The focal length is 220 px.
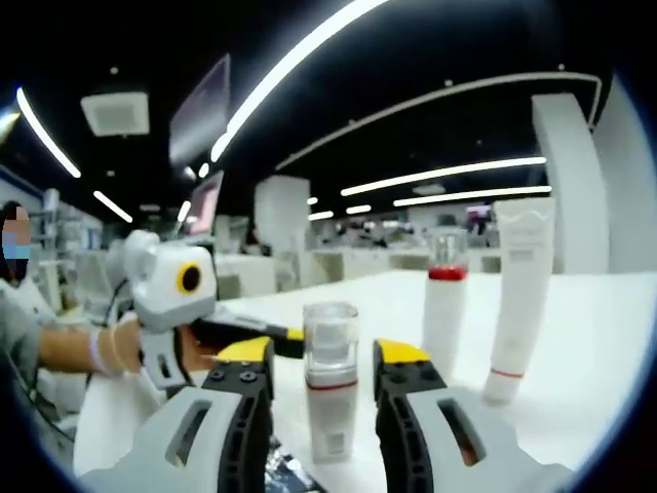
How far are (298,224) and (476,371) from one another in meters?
4.751

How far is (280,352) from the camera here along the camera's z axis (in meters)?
0.190

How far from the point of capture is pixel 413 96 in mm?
2185

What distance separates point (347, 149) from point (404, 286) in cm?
377.5

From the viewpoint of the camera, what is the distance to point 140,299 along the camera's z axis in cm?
12.2

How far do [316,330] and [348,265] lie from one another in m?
3.095

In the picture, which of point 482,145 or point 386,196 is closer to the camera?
point 482,145

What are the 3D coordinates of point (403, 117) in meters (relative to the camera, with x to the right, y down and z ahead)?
(1.180, -1.925, 2.696)

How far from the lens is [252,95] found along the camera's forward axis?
188.6cm

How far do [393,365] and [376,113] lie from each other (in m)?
3.147

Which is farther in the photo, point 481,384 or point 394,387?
point 481,384

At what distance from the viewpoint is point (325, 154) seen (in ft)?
13.538

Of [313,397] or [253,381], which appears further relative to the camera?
[313,397]

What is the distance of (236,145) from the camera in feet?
11.884

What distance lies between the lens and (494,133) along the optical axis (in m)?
2.382

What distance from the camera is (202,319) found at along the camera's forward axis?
0.566 ft

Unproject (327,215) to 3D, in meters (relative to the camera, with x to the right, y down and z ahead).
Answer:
(0.082, -0.816, 5.624)

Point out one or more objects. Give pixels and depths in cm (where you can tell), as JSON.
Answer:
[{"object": "white table", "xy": [584, 412]}, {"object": "short white bottle", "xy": [330, 395], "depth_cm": 9.3}]
